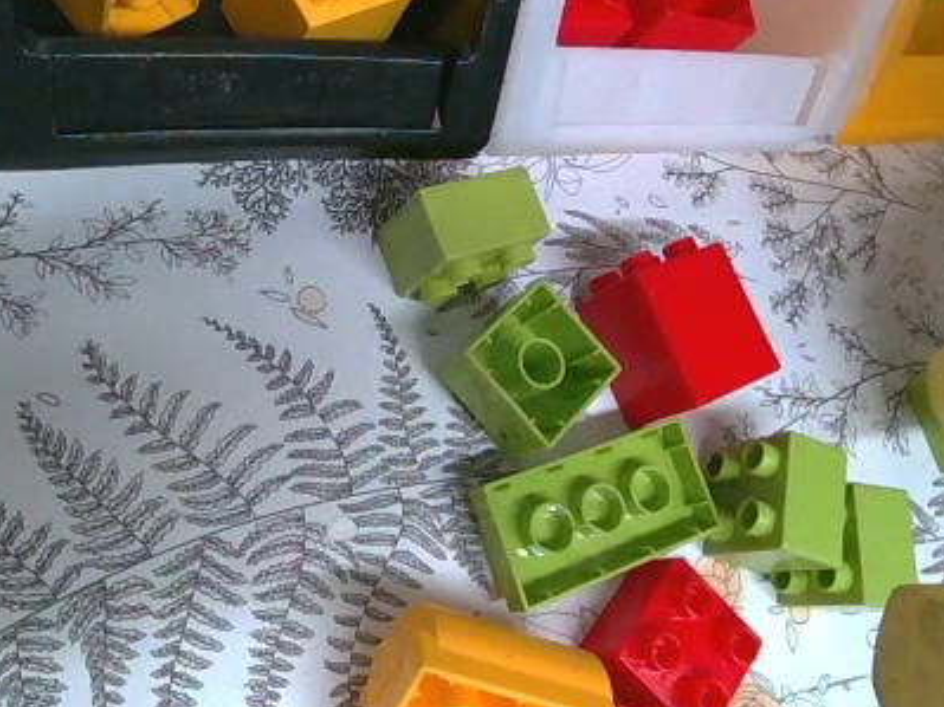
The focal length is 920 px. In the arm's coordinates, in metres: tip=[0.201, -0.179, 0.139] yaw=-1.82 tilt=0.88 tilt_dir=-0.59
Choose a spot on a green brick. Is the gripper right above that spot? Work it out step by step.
Green brick: at (573, 521)
Going straight down, the gripper lands at: (201, 640)
Gap right in the picture ≈ 0.089 m
Gap up in the picture ≈ 0.028 m
Picture right, in the arm's axes = (cos(yaw), sin(yaw)) = (cos(-1.82), sin(-1.82)) = (-0.247, -0.969)
Picture up, in the arm's axes = (-sin(yaw), cos(yaw)) = (0.969, -0.247)
Move = gap right × picture right + gap up × picture up = 0.089 × (-0.247, -0.969) + 0.028 × (0.969, -0.247) = (0.005, -0.093) m
New position = tip + move = (0.201, -0.179) + (0.005, -0.093) = (0.206, -0.272) m
Length of the move = √(0.005² + (-0.093)²) = 0.093 m
Lined up (within 0.02 m)? 0.093 ≥ 0.02, so no
